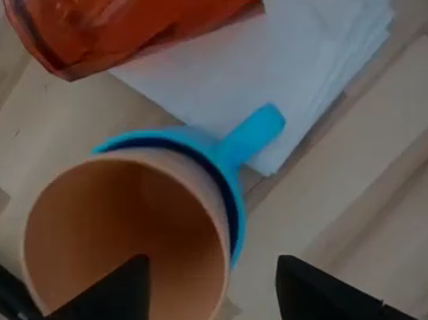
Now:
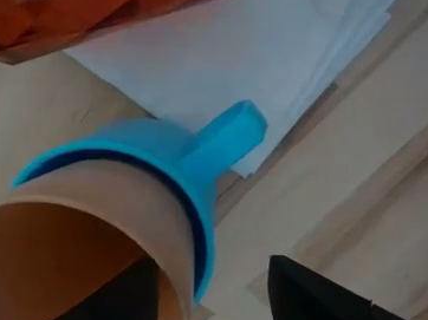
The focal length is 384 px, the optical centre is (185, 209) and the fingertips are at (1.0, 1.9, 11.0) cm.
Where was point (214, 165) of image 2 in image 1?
[243, 153]
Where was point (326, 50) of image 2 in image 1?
[336, 59]
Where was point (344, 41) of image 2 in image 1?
[351, 54]
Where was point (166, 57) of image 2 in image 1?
[196, 74]
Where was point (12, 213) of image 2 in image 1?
[74, 188]
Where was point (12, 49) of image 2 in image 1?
[74, 66]
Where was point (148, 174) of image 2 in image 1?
[189, 158]
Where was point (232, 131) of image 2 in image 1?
[257, 123]
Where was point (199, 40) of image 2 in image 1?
[224, 59]
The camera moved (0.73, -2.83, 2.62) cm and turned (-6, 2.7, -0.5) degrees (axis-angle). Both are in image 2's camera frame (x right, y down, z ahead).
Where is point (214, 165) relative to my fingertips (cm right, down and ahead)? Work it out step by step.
Match in image 1: (243, 153)
Lens distortion: small
Without the rotation = (243, 153) rotated by (6, -2.7, 0.5) degrees = (226, 112)
Shift in y = 112 - 165 = -53 px
Pixels from centre = 112 - 209 = -97 px
Depth = (focal length * move down - pixels from centre * move ahead) / shift = (384 * (-2.83) - (-97) * 2.62) / (-53) = (-1086.72 - (-254.14)) / (-53) = -832.58 / (-53) = 15.7 cm
Right of the camera = (x - centre x) * depth / focal length = (214 - 185) * 15.7 / 384 = 1.2 cm
Down from the camera = (y - centre y) * depth / focal length = (165 - 209) * 15.7 / 384 = -1.8 cm
From the fingertips = (right, down, depth) - fingertips = (1.2, -1.8, 15.7) - (1.0, 1.9, 11.0) = (0.2, -3.7, 4.7) cm
Between the fingers? no
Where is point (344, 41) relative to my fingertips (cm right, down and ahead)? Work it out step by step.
Match in image 1: (351, 54)
Lens distortion: small
Without the rotation = (351, 54) rotated by (6, -2.7, 0.5) degrees = (339, 10)
Shift in y = 10 - 41 = -31 px
Pixels from centre = 10 - 209 = -199 px
Depth = (focal length * move down - pixels from centre * move ahead) / shift = (384 * (-2.83) - (-199) * 2.62) / (-31) = (-1086.72 - (-521.38)) / (-31) = -565.34 / (-31) = 18.2 cm
Right of the camera = (x - centre x) * depth / focal length = (344 - 185) * 18.2 / 384 = 7.5 cm
Down from the camera = (y - centre y) * depth / focal length = (41 - 209) * 18.2 / 384 = -8.0 cm
From the fingertips = (right, down, depth) - fingertips = (7.5, -8.0, 18.2) - (1.0, 1.9, 11.0) = (6.5, -9.9, 7.2) cm
Between the fingers? no
